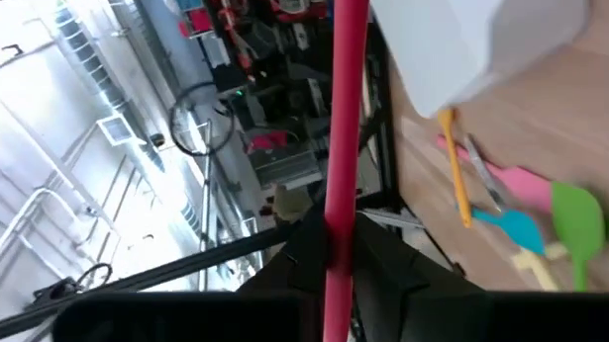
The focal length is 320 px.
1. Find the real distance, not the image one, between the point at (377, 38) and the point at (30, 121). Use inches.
My estimate is 121.1 in.
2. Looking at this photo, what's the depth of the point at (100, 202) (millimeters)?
Estimated at 3112 mm.
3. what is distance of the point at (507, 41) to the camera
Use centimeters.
The camera is 20.5 cm from the point at (507, 41).
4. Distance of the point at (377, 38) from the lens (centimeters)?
It's 53.9 cm away.
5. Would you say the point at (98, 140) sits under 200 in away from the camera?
yes
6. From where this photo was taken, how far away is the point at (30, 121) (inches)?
About 100.0 in from the camera.
